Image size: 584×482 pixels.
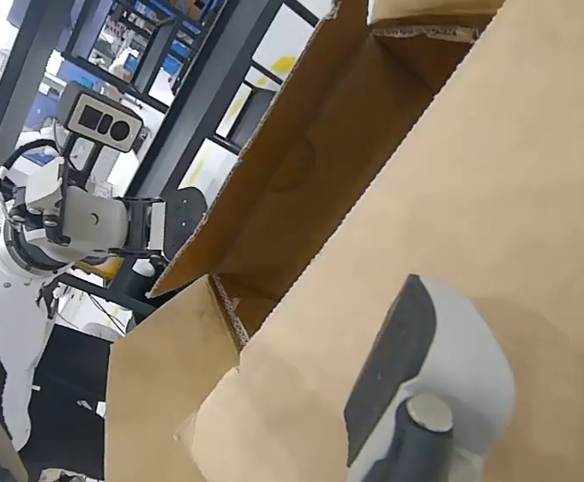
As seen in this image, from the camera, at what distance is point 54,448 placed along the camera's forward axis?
2.183ft

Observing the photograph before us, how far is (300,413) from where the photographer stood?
15.1 cm

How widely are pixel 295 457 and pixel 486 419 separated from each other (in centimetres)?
8.6

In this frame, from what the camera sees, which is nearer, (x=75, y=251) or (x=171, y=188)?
(x=75, y=251)

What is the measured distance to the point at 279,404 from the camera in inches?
6.29

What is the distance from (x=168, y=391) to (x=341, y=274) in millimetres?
185

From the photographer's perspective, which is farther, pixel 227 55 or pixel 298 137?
pixel 227 55

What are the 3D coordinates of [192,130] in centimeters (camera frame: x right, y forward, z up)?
(-19.7, 80.5, 20.9)

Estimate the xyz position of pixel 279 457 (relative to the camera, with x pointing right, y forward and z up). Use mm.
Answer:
(-5, 153, -81)

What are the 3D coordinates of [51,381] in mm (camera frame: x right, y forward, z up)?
(-442, 688, -266)

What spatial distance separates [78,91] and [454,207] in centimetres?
29.8

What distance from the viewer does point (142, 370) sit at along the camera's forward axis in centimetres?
31.4

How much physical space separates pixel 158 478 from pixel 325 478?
0.14m

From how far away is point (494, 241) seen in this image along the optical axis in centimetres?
13.1

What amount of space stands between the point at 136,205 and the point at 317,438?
0.785 ft

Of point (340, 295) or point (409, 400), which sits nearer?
point (409, 400)

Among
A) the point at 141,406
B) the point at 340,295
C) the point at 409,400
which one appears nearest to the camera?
the point at 409,400

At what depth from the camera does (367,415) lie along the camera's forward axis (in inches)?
3.41

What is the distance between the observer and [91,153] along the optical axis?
1.143ft

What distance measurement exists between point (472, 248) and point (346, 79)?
0.761 ft

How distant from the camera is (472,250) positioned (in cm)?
13.2

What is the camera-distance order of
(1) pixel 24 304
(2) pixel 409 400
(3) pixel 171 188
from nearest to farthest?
(2) pixel 409 400 < (1) pixel 24 304 < (3) pixel 171 188

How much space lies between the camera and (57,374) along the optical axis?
69.4cm
